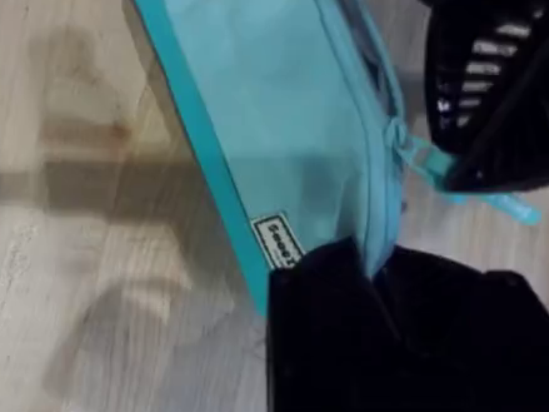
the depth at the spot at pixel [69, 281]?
23.7 cm

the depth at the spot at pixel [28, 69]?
23.9 cm

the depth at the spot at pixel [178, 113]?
25.8 cm

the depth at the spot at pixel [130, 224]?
24.7 cm

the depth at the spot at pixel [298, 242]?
21.4 cm

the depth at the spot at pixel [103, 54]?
25.0 cm

